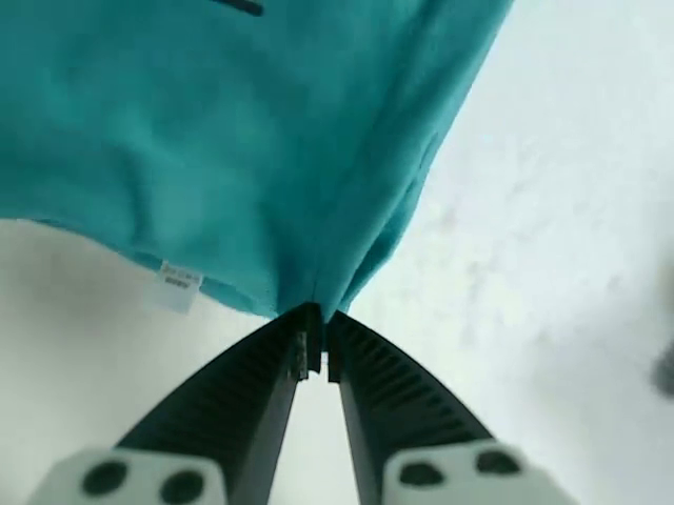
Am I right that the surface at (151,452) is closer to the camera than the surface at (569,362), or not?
yes

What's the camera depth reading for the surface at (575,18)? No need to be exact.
15 cm.

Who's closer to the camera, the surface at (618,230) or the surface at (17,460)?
The surface at (618,230) is nearer.

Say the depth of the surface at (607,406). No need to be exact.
Estimated at 21 cm.

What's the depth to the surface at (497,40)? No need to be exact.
It's roughly 15 cm from the lens.

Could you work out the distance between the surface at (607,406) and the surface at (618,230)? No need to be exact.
8 cm

